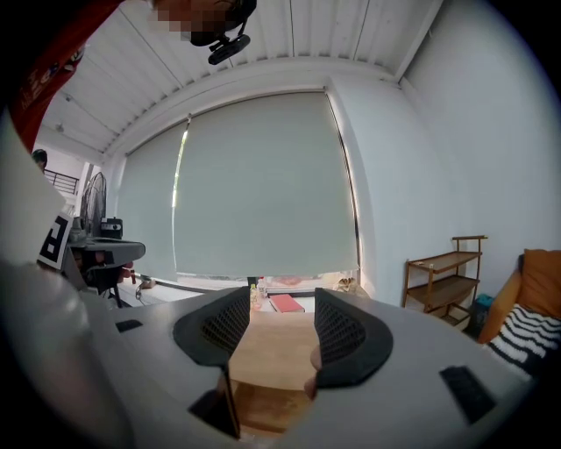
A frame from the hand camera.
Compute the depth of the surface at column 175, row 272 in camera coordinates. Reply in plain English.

Looks like 110.3 cm.

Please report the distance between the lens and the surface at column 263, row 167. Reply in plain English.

About 110.3 cm.

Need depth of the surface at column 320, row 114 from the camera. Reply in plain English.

Estimated at 111.4 cm.

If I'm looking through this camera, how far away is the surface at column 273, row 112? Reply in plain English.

Looks like 115.9 cm.

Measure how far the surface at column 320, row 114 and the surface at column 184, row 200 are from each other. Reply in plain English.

Somewhere around 164.8 cm.

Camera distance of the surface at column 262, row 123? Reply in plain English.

I'd say 115.4 cm.

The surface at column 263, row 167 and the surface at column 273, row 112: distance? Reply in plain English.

roughly 68.1 cm

